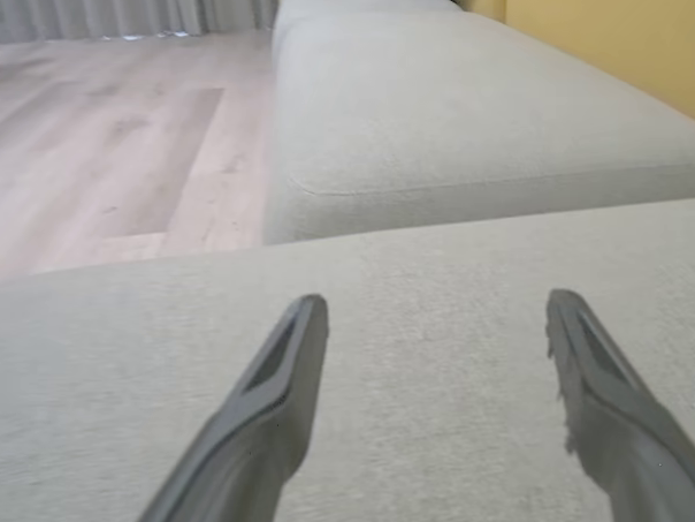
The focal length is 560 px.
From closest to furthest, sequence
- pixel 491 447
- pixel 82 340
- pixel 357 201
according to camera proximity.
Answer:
pixel 491 447 → pixel 82 340 → pixel 357 201

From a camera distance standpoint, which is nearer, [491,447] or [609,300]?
[491,447]

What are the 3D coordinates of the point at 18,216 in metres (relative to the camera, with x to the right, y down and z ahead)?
(-0.743, -0.103, 1.393)

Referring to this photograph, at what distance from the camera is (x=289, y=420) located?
0.266ft

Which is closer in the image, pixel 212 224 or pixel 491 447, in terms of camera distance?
pixel 491 447

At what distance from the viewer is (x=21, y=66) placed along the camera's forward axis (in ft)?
9.401

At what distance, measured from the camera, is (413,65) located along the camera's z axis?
87.8 cm

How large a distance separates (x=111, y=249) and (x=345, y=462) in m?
1.102

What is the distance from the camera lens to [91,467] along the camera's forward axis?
0.812ft

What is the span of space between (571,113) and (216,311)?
50.3 centimetres

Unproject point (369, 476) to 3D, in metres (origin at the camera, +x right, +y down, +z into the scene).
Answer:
(0.009, 0.084, 0.221)

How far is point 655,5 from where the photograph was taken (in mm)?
799

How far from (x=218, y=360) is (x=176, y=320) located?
0.054 metres

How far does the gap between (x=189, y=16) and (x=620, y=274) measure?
11.645 feet

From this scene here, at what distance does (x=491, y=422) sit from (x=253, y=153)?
4.891 feet

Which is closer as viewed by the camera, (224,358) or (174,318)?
(224,358)

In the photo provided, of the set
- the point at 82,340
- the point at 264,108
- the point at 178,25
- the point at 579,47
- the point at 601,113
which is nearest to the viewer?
the point at 82,340

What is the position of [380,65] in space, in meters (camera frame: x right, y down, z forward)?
(0.053, -0.310, 0.894)

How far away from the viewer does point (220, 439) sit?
75mm

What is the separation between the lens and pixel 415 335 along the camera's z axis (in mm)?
290

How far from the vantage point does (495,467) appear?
0.704 ft

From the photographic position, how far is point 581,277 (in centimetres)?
32.0

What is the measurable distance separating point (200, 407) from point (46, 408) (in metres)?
0.077
